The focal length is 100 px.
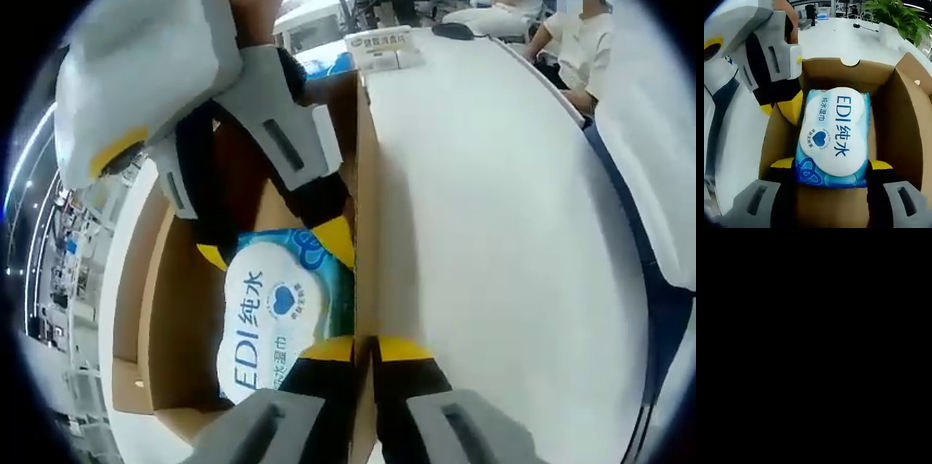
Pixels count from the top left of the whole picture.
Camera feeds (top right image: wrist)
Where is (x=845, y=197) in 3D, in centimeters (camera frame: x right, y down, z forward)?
(3.9, 13.1, 11.1)

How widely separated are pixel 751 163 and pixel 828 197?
0.157 meters

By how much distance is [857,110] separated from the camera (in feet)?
0.354

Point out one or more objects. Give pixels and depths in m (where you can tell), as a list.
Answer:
- open brown cardboard shoe box (906,109): 0.088 m
- blue-and-white wet wipes pack (832,126): 0.106 m
- potted plant (897,16)

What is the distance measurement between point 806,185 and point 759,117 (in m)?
0.171

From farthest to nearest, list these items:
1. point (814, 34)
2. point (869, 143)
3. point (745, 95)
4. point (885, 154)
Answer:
point (814, 34) > point (745, 95) > point (869, 143) > point (885, 154)

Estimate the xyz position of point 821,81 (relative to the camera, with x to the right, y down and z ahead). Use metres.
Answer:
(0.005, -0.056, 0.165)

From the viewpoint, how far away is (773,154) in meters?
0.093

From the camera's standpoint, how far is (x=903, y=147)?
0.274 feet

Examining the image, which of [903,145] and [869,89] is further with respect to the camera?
[869,89]

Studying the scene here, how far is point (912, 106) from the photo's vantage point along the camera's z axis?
78mm

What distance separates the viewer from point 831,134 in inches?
4.01

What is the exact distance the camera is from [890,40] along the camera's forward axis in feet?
0.978

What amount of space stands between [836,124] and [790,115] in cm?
5.2

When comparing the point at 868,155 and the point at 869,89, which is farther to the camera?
the point at 869,89

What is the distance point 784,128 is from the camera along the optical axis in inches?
4.60

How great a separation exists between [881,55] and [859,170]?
41.3cm

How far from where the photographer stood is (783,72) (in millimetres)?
79
